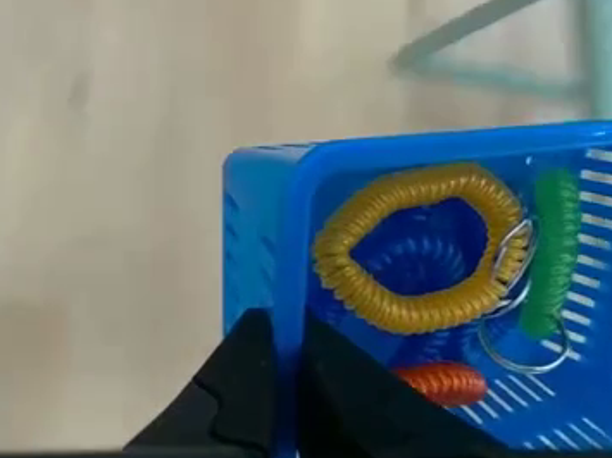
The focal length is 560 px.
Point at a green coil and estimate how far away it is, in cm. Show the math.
Position in the image: (555, 252)
Opposite edges: (544, 337), (561, 169)
Size in pixels = √((561 − 544)² + (337 − 169)²) = 169 px
Real size ≈ 5.4 cm
Depth = focal length × real size ÷ size in pixels = 560 × 5.4 ÷ 169 = 17.9 cm
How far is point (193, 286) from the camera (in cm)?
33.9
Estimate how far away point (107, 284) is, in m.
0.318
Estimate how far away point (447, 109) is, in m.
0.438
